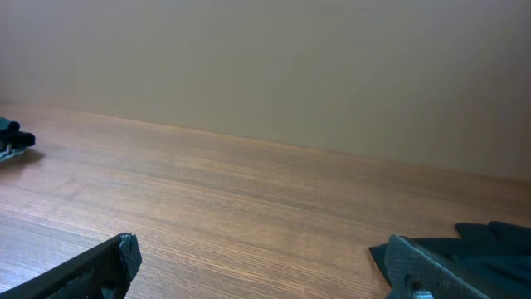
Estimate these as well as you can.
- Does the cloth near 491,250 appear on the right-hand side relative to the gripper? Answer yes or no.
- Yes.
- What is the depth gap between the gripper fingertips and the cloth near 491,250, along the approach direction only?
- 19.0 cm.
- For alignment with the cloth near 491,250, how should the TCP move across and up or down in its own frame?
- 29.5 cm to the right; 19.2 cm down.
